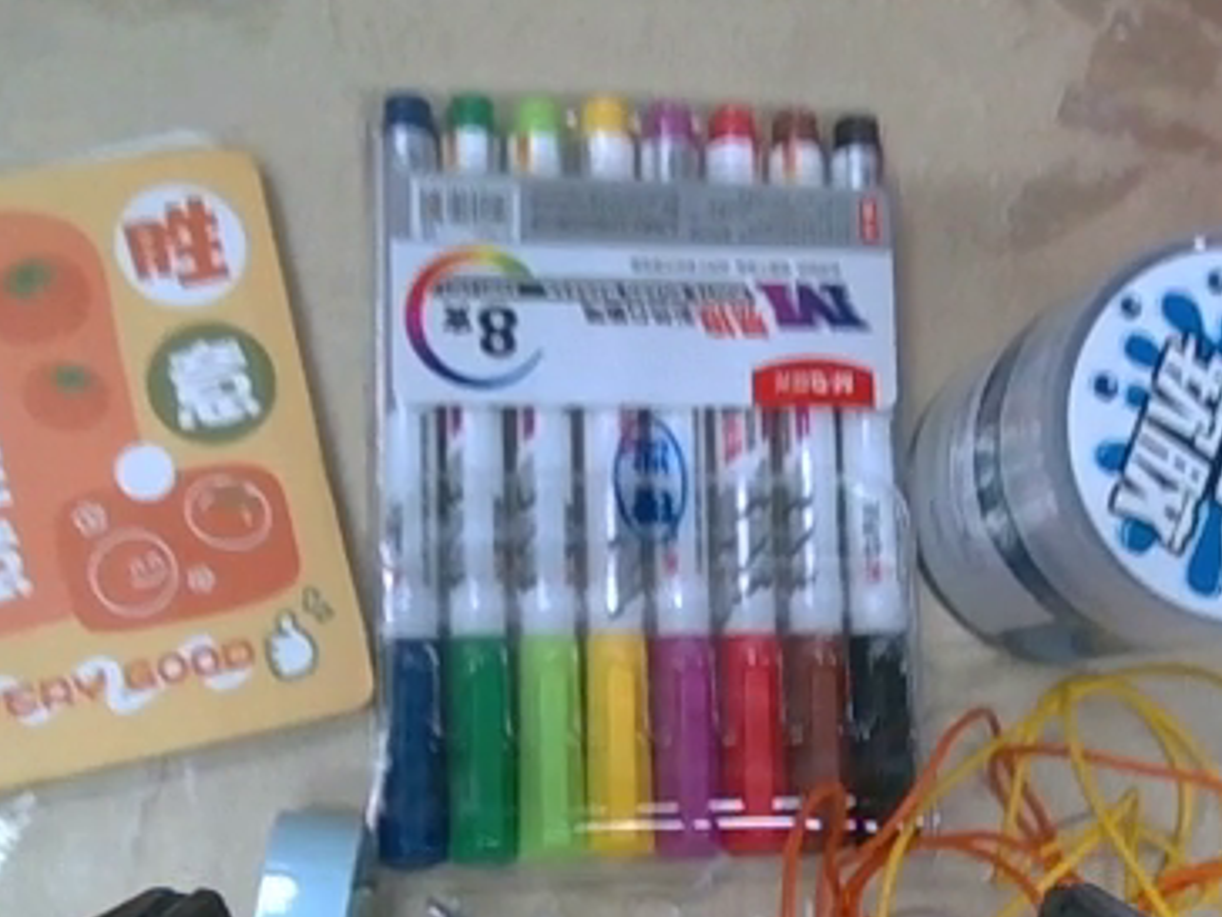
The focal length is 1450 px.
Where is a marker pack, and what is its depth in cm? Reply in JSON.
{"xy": [636, 300], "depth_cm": 26.3}
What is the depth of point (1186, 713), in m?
0.29
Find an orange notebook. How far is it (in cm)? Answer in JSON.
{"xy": [35, 334], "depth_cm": 24.8}
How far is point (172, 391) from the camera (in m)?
0.25
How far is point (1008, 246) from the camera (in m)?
0.29
